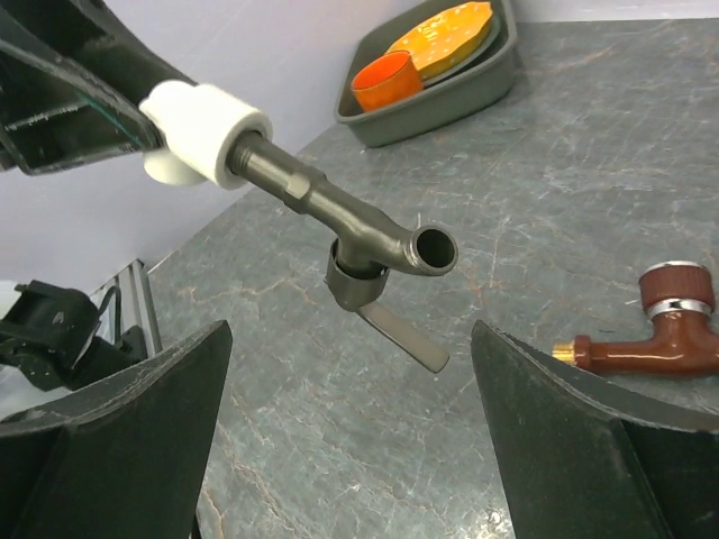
> Which has less clearance from the photo's bottom edge, the dark grey crank-shaped tap seen at (373,246) or the white elbow fitting?
the dark grey crank-shaped tap
> Which of the reddish-brown tap seen at (677,292) or the dark grey crank-shaped tap seen at (373,246) does not have the other one to its right, from the camera's view?
the reddish-brown tap
> Say someone nudges the white elbow fitting straight away from the middle of the picture. Would it slide right or left?
left
> If the reddish-brown tap seen at (677,292) were pushed directly away from the dark grey crank-shaped tap seen at (373,246), would it move to the left or right in the image?
right
> Measuring the gap starting at the white elbow fitting and ending at the gripper, which direction would the ruler point, from the camera's view, right or left?
right
